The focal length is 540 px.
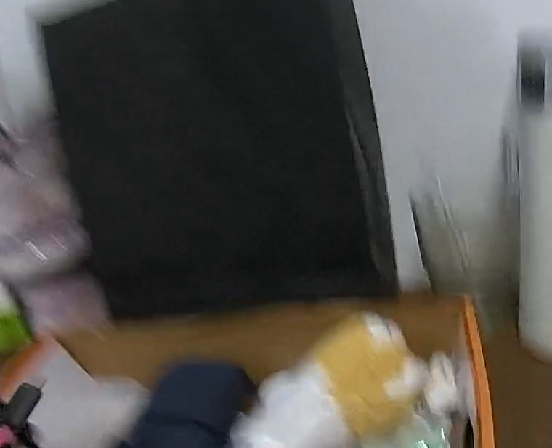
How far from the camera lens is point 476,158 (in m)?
0.448

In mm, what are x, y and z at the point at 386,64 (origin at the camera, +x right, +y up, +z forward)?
(90, 140, 443)

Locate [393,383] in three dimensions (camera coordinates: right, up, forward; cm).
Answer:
(5.9, -7.8, 25.6)

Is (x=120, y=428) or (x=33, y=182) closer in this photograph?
(x=120, y=428)

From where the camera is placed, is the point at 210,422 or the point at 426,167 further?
the point at 426,167

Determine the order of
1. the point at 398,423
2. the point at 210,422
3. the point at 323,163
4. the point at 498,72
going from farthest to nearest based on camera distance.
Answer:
the point at 498,72, the point at 323,163, the point at 210,422, the point at 398,423

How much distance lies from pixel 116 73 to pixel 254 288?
0.673ft

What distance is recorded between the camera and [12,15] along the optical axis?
49.4cm

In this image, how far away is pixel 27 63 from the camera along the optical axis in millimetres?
497

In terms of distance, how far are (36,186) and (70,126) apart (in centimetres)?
7.4

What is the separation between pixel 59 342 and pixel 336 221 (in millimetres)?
244

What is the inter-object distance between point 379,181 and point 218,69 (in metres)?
0.146

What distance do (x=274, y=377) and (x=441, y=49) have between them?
0.977 ft

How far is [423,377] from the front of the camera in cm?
26.4

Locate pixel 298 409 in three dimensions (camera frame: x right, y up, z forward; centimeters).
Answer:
(1.1, -9.5, 26.6)

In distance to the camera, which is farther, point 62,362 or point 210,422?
point 62,362

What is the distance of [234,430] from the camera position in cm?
32.6

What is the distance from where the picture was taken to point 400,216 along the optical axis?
0.471m

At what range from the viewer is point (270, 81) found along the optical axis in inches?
14.44

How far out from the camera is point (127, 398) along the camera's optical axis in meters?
0.363

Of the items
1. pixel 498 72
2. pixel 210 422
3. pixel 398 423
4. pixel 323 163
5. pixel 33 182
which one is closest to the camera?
pixel 398 423

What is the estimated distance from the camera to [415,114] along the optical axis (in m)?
0.451

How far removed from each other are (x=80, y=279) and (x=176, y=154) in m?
0.187
